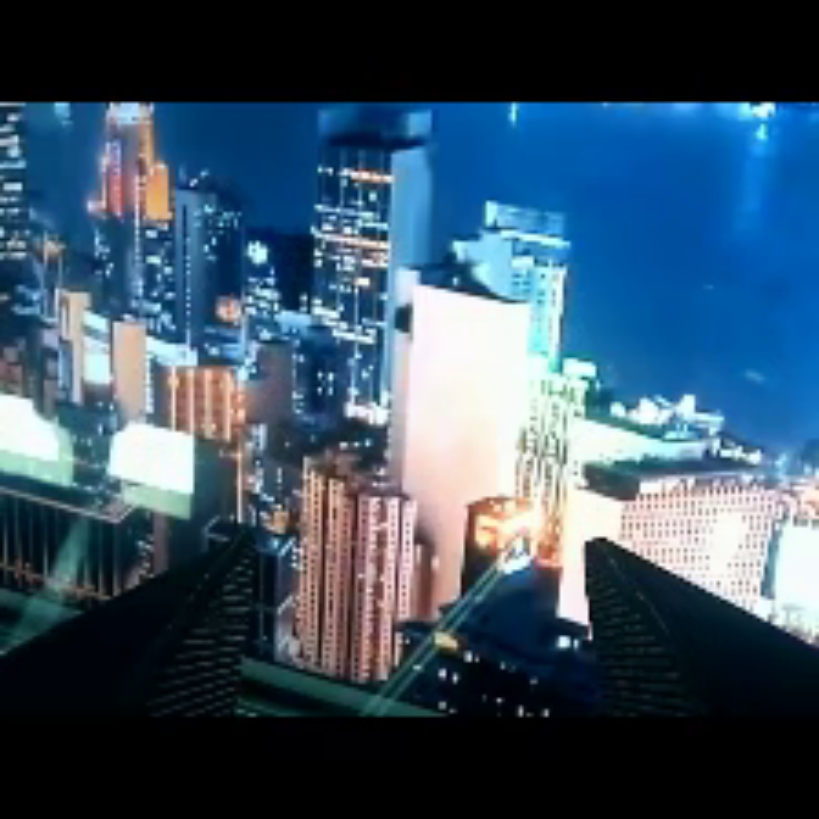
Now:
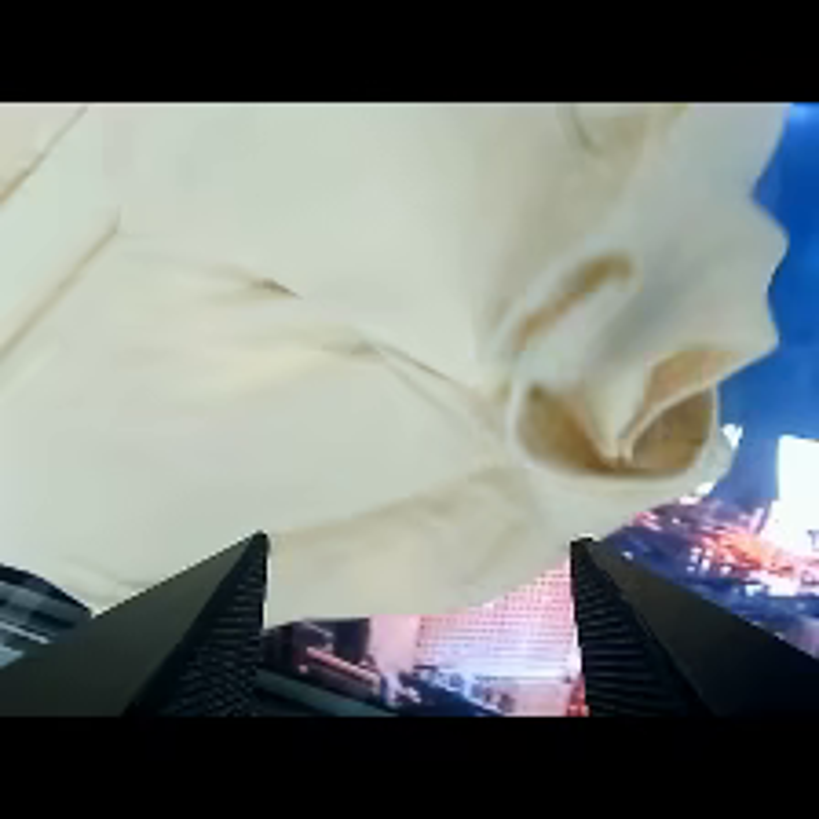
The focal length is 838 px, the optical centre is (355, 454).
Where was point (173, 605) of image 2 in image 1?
on the gripper
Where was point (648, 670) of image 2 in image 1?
on the gripper
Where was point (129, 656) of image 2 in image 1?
on the gripper
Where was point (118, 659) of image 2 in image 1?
on the gripper
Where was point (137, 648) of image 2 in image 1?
on the gripper
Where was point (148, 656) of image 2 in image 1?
on the gripper
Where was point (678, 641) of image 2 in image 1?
on the gripper
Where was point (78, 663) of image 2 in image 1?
on the gripper
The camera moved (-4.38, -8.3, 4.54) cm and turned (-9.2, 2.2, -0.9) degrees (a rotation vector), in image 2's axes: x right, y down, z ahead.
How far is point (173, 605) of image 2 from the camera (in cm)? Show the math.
Same point in image 1: it moves with the camera, so can't triangulate
Depth ≈ 14.1 cm
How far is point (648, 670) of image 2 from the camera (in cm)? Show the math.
Same point in image 1: it moves with the camera, so can't triangulate
Depth ≈ 14.4 cm
